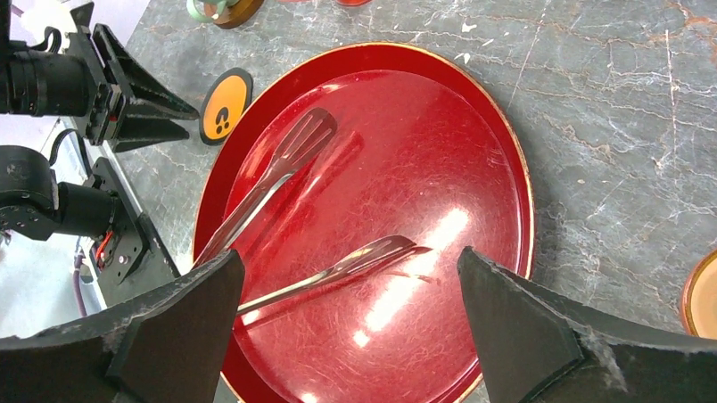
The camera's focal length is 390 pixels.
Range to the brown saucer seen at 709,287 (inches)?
About 6.0 inches.
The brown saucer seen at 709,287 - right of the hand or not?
Yes.
